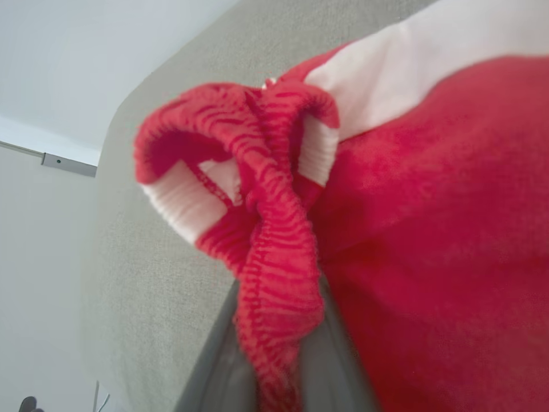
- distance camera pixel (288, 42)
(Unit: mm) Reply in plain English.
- Along the camera's viewing axis, pixel (288, 42) is 232 mm out.
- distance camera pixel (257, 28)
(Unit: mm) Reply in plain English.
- Along the camera's viewing axis, pixel (257, 28) is 282 mm out.
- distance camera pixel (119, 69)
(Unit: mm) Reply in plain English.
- Along the camera's viewing axis, pixel (119, 69) is 644 mm out.
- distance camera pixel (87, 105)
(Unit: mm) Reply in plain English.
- Along the camera's viewing axis, pixel (87, 105) is 763 mm out.
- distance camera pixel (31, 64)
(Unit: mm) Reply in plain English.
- Along the camera's viewing axis, pixel (31, 64) is 652 mm out.
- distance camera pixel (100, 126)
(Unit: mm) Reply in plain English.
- Along the camera's viewing axis, pixel (100, 126) is 837 mm out.
